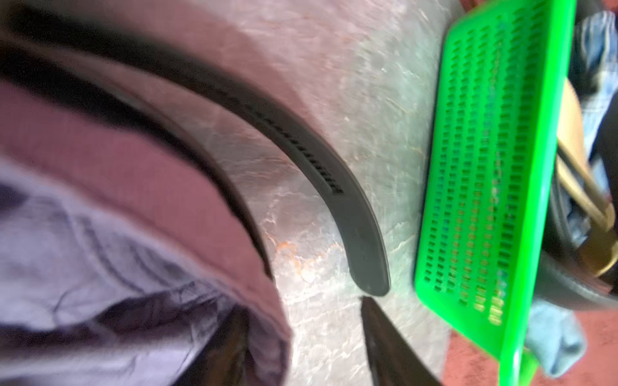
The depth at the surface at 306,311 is 16.0 centimeters.
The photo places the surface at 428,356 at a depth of 29.7 centimeters.
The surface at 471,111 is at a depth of 19.6 centimeters.
